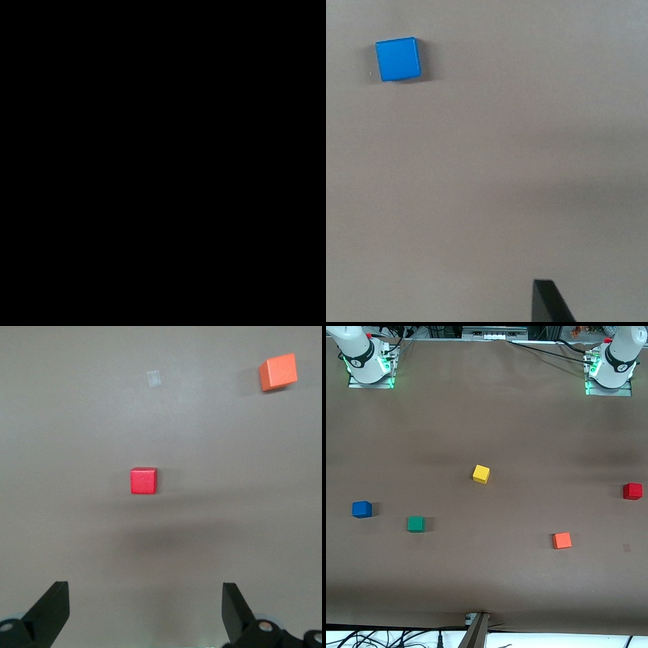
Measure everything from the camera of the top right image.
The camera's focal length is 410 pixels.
Prompt: Quick one: depth of the spot at pixel (546, 196)?
Response: About 61.4 centimetres.

Prompt: What's the depth to the spot at pixel (547, 60)?
Response: I'd say 56.1 centimetres.

Prompt: I need to know: is the blue cube at (396, 59) nearer the camera than the spot at pixel (367, 209) is? True or false?
Response: True

Prompt: Estimate how far the spot at pixel (411, 104) lies from the blue cube at (396, 59) in the physical scene.
Response: They're about 8.2 centimetres apart.

Prompt: how far between the spot at pixel (546, 196) and the spot at pixel (618, 67)
Response: Somewhere around 20.6 centimetres.

Prompt: More than 35 centimetres between the camera and the spot at pixel (411, 104)? True or false?
Response: True

